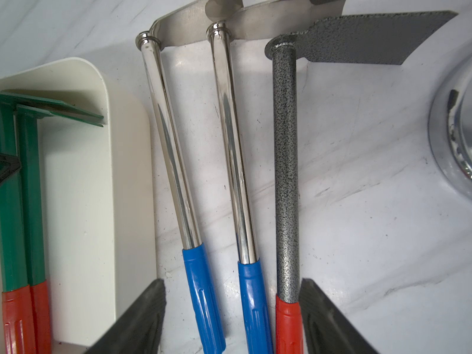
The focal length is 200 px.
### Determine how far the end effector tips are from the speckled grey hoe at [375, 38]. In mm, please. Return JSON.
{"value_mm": 206}

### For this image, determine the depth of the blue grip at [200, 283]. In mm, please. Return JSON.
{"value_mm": 219}

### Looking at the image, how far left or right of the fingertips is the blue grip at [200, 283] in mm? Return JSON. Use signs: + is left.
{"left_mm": 37}

